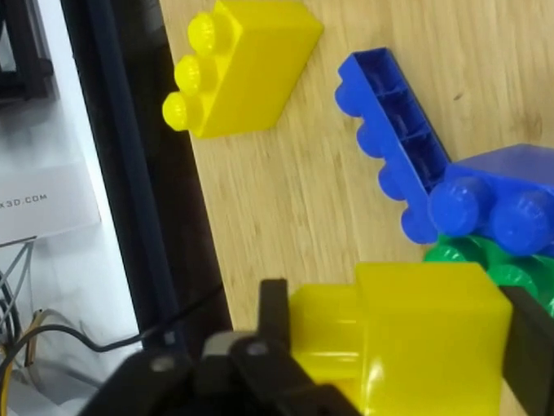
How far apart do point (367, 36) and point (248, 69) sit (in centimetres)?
8.6

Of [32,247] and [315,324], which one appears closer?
[315,324]

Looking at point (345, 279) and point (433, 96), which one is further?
point (345, 279)

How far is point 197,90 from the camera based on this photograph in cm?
42.3

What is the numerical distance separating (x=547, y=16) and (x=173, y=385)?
0.31m

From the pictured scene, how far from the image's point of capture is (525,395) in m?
0.14

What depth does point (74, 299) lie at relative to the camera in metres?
0.84

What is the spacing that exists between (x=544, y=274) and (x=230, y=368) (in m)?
0.20

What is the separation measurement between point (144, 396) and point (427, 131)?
32.1 cm

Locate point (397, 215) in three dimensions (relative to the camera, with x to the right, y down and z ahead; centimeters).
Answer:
(8.7, 0.6, 43.1)

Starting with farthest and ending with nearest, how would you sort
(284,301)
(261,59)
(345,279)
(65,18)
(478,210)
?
(65,18), (345,279), (261,59), (478,210), (284,301)

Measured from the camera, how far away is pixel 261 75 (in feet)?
1.46

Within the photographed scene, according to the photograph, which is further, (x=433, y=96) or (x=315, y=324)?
(x=433, y=96)

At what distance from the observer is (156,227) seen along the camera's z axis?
700 millimetres

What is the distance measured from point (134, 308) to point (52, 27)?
334 millimetres

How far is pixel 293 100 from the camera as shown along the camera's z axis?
0.49m

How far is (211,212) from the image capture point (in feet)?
2.01

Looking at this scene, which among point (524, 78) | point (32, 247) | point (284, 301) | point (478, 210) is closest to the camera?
point (284, 301)

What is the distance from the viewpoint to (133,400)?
0.336ft

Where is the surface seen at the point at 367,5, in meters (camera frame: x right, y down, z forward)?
(0.062, -0.138, 0.415)

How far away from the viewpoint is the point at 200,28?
1.299 ft

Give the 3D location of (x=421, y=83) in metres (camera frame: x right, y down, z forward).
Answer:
(0.095, -0.081, 0.396)

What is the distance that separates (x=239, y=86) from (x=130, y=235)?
1.057 ft
